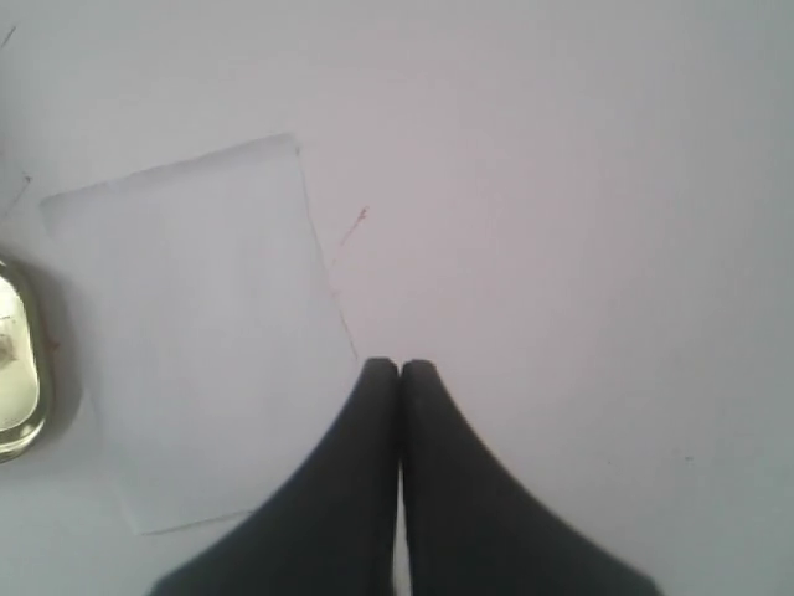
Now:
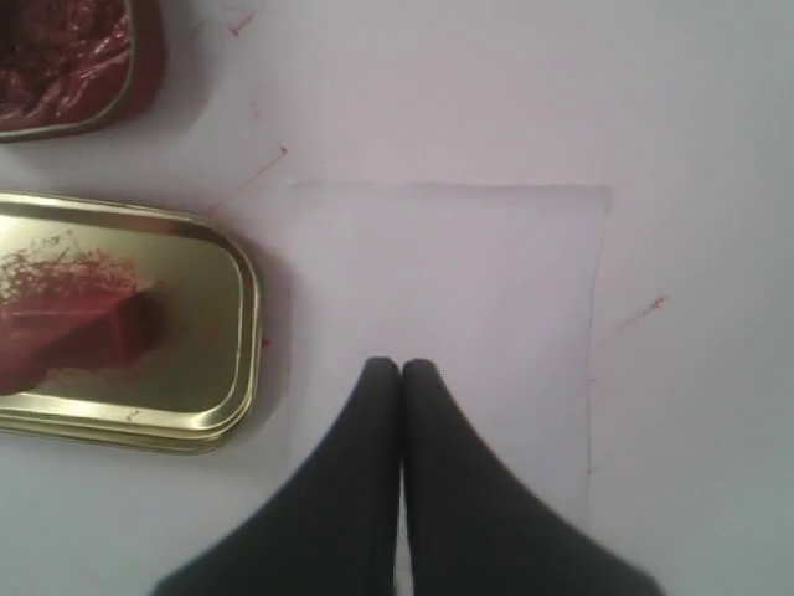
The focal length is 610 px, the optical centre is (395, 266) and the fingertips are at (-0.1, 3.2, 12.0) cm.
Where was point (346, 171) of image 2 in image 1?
[83, 180]
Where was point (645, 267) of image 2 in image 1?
[343, 188]
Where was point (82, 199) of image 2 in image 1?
out of view
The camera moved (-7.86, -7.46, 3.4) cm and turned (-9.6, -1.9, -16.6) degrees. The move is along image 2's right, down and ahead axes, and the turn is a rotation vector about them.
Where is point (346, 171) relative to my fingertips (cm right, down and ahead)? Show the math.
Match in image 1: (83, 180)
Lens distortion: small
Corrected for the turn = (83, 180) rotated by (9.6, 1.9, 16.6) degrees = (146, -12)
Disparity in x = 146 - 346 = -200 px
Pixels from centre = 146 - 395 = -249 px
Depth = (focal length * move right - pixels from centre * move ahead) / disparity = (610 * (-7.86) - (-249) * 3.4) / (-200) = (-4794.6 - (-846.6)) / (-200) = -3948 / (-200) = 19.7 cm
Right of the camera = (x - centre x) * depth / focal length = (346 - 395) * 19.7 / 610 = -1.6 cm
Down from the camera = (y - centre y) * depth / focal length = (171 - 266) * 19.7 / 610 = -3.1 cm
From the fingertips = (right, down, depth) - fingertips = (-1.6, -3.1, 19.7) - (-0.1, 3.2, 12.0) = (-1.5, -6.3, 7.7) cm
Is that point where the fingertips would close? no
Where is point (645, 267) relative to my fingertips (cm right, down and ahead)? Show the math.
Match in image 1: (343, 188)
Lens distortion: small
Corrected for the turn = (343, 188) rotated by (9.6, 1.9, 16.6) degrees = (402, 73)
Disparity in x = 402 - 645 = -243 px
Pixels from centre = 402 - 395 = 7 px
Depth = (focal length * move right - pixels from centre * move ahead) / disparity = (610 * (-7.86) - 7 * 3.4) / (-243) = (-4794.6 - 23.8) / (-243) = -4818.4 / (-243) = 19.8 cm
Right of the camera = (x - centre x) * depth / focal length = (645 - 395) * 19.8 / 610 = 8.1 cm
Down from the camera = (y - centre y) * depth / focal length = (267 - 266) * 19.8 / 610 = 0.0 cm
From the fingertips = (right, down, depth) - fingertips = (8.1, 0.0, 19.8) - (-0.1, 3.2, 12.0) = (8.2, -3.2, 7.8) cm
Is that point where the fingertips would close? no
